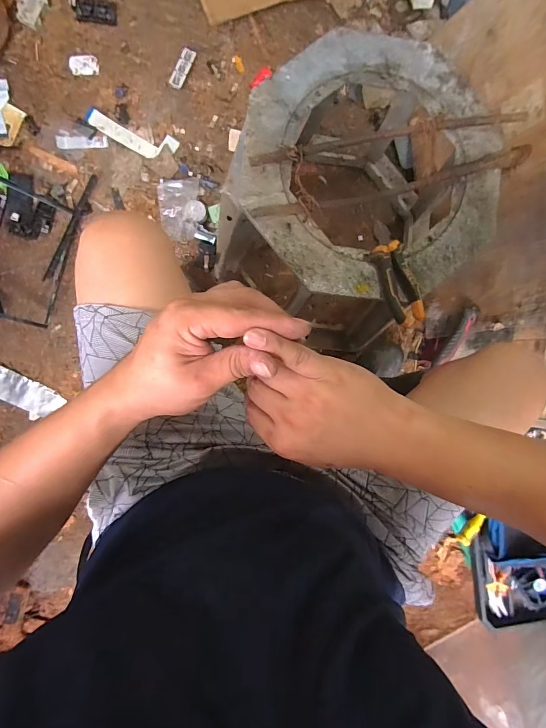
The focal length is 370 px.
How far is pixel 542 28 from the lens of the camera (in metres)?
0.70

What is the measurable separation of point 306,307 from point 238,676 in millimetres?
792

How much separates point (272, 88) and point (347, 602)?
63.6 cm

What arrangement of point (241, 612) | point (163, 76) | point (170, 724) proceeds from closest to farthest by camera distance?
point (170, 724) → point (241, 612) → point (163, 76)

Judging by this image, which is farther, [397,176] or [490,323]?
[397,176]

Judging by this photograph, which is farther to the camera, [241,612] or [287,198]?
[287,198]

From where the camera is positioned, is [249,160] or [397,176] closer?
[249,160]

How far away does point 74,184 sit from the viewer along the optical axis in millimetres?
839

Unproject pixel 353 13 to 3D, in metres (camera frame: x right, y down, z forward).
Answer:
(0.209, -0.910, 0.960)

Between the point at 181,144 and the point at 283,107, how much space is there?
17.19 inches

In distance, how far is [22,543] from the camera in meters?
0.27

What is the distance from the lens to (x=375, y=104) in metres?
0.94

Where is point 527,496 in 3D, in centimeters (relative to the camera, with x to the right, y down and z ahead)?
(16.1, 8.4, 23.5)

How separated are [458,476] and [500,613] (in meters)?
0.89

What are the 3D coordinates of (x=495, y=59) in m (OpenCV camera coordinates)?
(0.467, -0.639, 0.774)

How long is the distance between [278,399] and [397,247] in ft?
1.23

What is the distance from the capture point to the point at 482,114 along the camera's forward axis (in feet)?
1.82

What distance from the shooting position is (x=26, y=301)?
81.4cm

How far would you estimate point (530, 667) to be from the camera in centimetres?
91.7

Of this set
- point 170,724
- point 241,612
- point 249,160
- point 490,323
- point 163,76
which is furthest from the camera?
point 163,76

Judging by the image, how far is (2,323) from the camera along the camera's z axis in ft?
2.64

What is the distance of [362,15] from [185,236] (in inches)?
29.44

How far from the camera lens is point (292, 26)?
0.91 metres
